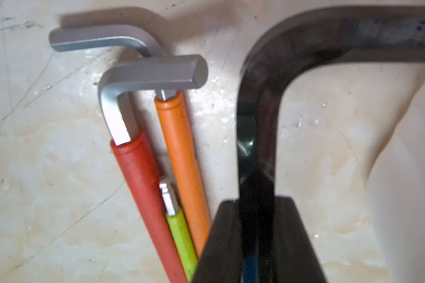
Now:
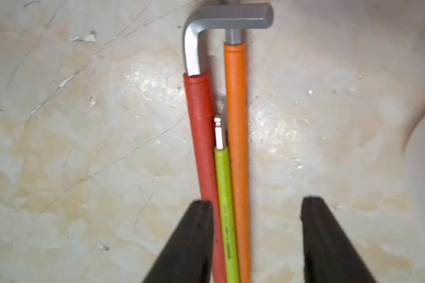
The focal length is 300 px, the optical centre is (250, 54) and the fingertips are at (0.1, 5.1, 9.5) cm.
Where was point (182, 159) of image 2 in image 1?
[132, 224]
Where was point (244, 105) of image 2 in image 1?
[194, 159]
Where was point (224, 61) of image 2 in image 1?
[158, 118]
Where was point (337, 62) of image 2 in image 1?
[294, 93]
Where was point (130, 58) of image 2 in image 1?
[40, 128]
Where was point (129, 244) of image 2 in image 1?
out of view
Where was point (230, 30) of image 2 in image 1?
[157, 89]
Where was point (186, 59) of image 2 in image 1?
[109, 127]
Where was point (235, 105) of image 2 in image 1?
[182, 164]
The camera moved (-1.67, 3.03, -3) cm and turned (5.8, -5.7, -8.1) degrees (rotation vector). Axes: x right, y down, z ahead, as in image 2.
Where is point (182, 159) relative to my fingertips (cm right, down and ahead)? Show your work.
In image 1: (132, 224)
Lens distortion: small
Corrected for the turn = (132, 224) rotated by (-5.8, 5.7, 8.1) degrees = (134, 242)
Disparity in y = 242 - 159 = 83 px
Pixels from centre = 242 - 54 = 188 px
Depth = (focal length × move down - pixels from centre × move ahead) / disparity = (300 × 3.03 - 188 × (-3)) / 83 = (909 - (-564)) / 83 = 1473 / 83 = 17.7 cm
Right of the camera ≈ -4.0 cm
Down from the camera ≈ 5.8 cm
Offset = (right, down, depth) - fingertips = (-4.0, 5.8, 17.7) - (0.1, 5.1, 9.5) = (-4.1, 0.7, 8.2) cm
Between the fingers? no
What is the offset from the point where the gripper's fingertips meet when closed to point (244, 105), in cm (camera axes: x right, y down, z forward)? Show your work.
In image 1: (194, 159)
Lens distortion: small
Corrected for the turn = (194, 159) rotated by (-5.8, 5.7, 8.1) degrees = (206, 185)
Disparity in y = 185 - 105 = 80 px
Pixels from centre = 185 - 54 = 131 px
Depth = (focal length × move down - pixels from centre × move ahead) / disparity = (300 × 3.03 - 131 × (-3)) / 80 = (909 - (-393)) / 80 = 1302 / 80 = 16.3 cm
Right of the camera ≈ -0.3 cm
Down from the camera ≈ 2.6 cm
Offset = (right, down, depth) - fingertips = (-0.3, 2.6, 16.3) - (0.1, 5.1, 9.5) = (-0.4, -2.5, 6.8) cm
Between the fingers? no
